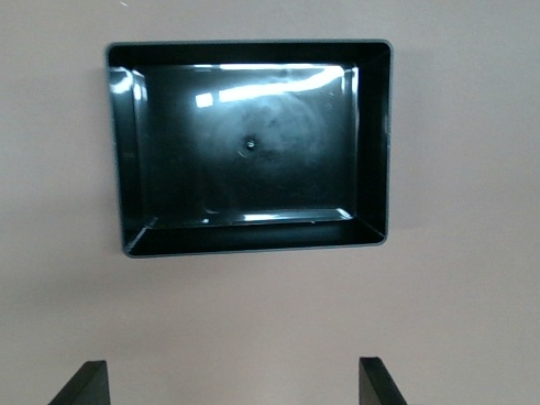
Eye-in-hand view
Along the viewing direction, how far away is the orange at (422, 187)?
No orange in view, so I can't say.

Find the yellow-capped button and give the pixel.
I can't tell, because I don't see any yellow-capped button.

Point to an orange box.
I can't answer that: there isn't an orange box in the photo.

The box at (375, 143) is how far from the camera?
551 mm

